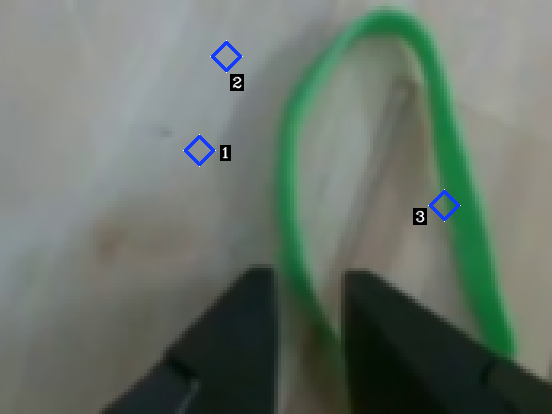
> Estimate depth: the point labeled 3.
It's about 123 millimeters away.
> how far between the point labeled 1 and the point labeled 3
They're about 44 millimeters apart.
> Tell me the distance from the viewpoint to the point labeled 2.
I'd say 116 millimeters.
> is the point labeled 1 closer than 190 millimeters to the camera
yes
